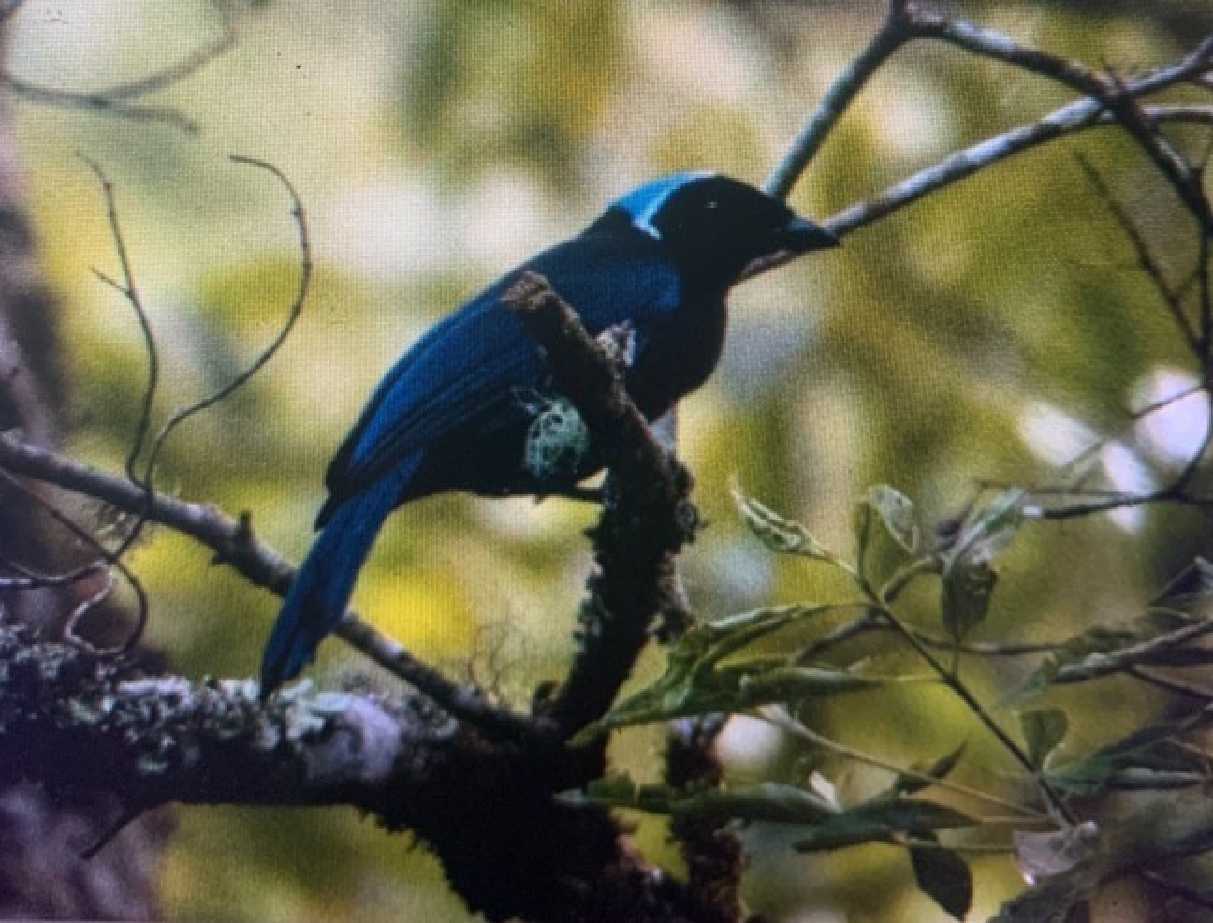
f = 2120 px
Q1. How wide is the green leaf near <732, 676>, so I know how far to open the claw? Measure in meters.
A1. about 0.031 meters

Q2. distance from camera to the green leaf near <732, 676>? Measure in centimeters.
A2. about 71.9 centimeters

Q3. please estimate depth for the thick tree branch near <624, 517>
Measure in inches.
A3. about 30.7 inches

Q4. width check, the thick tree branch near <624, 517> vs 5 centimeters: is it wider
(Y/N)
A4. N

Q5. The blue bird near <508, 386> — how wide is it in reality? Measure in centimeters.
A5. about 7.7 centimeters

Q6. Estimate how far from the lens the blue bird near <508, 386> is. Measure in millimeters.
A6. about 777 millimeters

